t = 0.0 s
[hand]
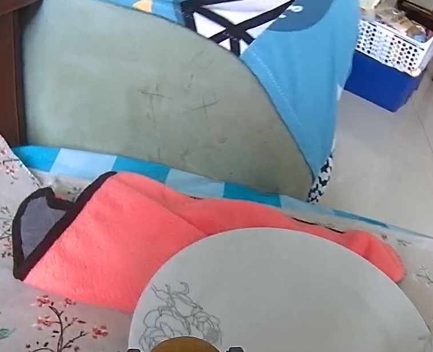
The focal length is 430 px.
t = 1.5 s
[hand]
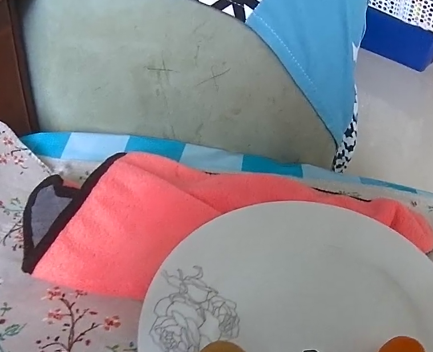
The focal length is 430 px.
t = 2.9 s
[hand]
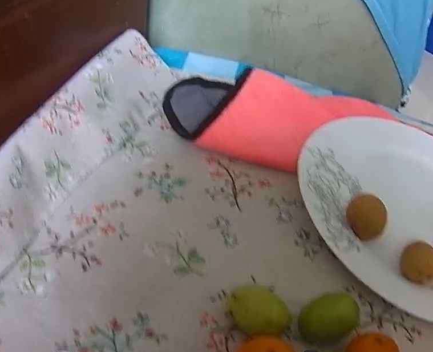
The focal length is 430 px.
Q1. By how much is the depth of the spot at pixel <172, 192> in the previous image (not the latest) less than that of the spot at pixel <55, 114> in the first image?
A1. 14 centimeters.

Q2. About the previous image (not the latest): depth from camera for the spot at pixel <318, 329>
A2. 23 centimeters.

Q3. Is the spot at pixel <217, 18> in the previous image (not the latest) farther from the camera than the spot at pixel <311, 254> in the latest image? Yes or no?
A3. Yes.

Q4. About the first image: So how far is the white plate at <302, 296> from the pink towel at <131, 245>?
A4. 12 centimeters.

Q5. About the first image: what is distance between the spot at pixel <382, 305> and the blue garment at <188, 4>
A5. 29 centimeters.

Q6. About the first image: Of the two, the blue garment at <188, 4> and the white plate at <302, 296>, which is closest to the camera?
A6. The white plate.

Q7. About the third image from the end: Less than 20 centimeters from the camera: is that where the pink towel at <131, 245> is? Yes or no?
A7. No.

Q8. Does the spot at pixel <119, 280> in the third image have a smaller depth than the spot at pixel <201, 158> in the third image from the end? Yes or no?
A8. Yes.

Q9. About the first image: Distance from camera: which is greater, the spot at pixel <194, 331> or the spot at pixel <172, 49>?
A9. The spot at pixel <172, 49>.

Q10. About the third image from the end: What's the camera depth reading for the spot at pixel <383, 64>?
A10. 162 centimeters.

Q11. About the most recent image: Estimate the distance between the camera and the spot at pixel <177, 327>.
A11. 22 centimeters.

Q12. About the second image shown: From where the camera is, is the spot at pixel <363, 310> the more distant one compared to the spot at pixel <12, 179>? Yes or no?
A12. No.

